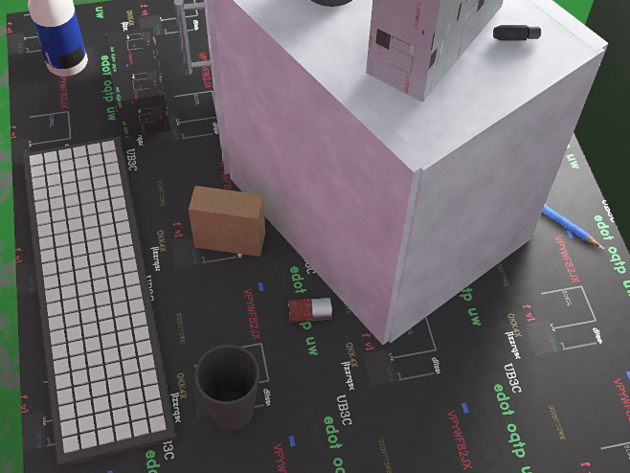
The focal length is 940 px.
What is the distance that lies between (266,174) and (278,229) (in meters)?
0.097

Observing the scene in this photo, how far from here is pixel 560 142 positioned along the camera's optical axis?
101.0 centimetres

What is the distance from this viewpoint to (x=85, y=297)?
44.06 inches

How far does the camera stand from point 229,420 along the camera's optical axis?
1.017 meters

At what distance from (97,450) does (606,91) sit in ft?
3.627

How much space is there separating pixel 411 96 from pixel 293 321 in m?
0.355

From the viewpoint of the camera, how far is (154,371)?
1070 mm

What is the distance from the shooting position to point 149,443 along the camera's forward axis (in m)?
1.032

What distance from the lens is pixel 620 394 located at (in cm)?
108.4

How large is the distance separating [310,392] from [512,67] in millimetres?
433

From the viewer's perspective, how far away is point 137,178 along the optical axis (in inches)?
48.65

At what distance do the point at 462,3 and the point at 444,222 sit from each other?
9.13 inches

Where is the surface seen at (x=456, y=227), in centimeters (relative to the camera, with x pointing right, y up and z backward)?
(14.8, 1.0, -98.2)

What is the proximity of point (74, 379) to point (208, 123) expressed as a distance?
0.410 metres

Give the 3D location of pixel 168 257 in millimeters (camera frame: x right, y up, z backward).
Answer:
(-182, -26, -1171)

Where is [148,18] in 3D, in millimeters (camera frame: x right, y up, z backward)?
(-248, 325, -1394)

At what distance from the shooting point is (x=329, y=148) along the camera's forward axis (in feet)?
3.074

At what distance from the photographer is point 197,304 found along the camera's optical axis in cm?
113.6
